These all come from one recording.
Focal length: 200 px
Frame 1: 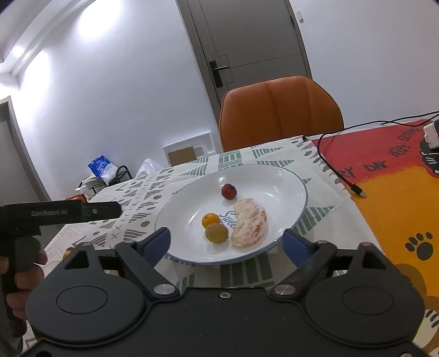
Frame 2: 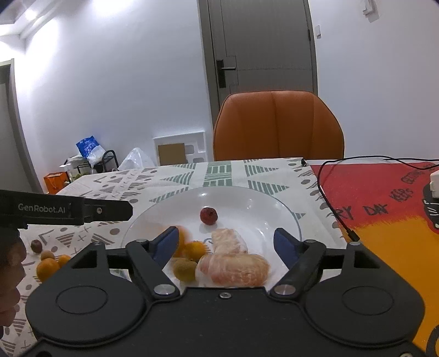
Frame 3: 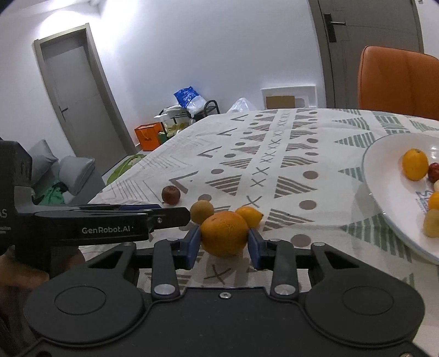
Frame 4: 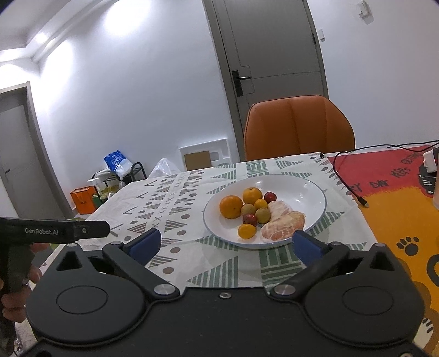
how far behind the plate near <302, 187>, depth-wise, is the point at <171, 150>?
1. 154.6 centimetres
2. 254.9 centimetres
1
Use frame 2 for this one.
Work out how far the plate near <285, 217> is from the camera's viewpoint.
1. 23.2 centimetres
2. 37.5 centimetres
1
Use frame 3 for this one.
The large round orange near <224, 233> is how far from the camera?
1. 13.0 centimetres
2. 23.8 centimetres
1
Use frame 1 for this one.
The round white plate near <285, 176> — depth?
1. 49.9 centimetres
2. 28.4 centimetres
2
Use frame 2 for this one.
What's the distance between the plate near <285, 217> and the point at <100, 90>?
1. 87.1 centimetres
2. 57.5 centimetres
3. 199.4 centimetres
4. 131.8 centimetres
3
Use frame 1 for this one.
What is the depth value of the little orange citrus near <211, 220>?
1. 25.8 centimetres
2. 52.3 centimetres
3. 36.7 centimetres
1
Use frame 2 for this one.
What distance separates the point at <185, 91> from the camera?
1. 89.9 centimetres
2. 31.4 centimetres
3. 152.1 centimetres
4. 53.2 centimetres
3
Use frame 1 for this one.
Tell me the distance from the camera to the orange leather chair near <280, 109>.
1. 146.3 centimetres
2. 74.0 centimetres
2
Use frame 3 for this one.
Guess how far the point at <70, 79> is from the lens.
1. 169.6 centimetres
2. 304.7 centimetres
1
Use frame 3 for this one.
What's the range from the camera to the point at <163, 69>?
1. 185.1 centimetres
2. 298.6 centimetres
1
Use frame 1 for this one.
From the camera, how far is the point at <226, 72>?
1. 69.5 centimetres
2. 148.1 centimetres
2
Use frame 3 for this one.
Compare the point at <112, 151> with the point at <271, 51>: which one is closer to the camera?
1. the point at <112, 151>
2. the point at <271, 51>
2
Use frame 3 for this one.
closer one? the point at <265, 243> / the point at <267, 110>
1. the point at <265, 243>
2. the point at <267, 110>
1
